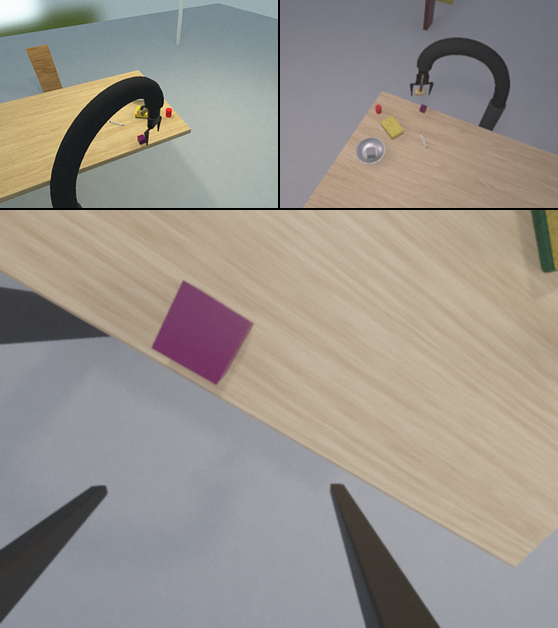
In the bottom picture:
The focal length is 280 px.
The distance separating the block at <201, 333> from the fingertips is 63 millimetres.
